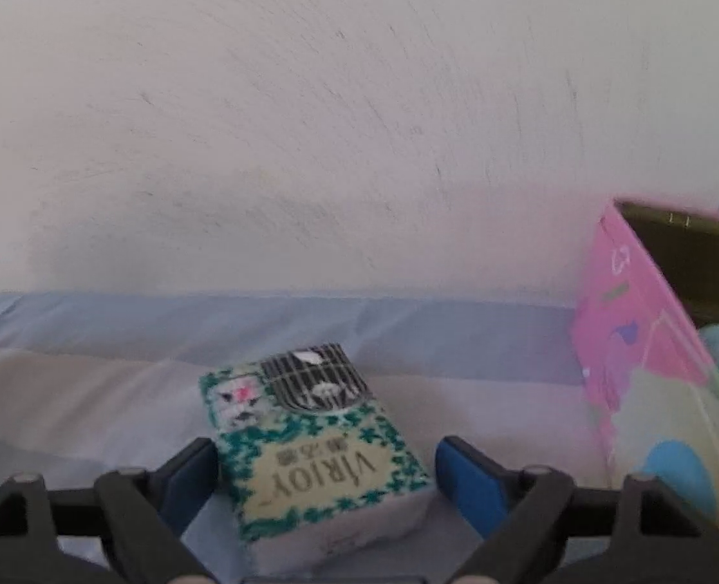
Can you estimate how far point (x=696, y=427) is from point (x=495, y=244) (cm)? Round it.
roughly 15 centimetres

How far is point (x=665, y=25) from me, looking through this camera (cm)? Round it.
roughly 16 centimetres

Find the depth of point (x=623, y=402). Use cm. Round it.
roughly 14 centimetres

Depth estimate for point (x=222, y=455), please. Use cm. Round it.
roughly 12 centimetres

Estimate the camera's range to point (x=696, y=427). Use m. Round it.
roughly 0.09 metres

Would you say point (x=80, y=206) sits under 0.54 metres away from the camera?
yep

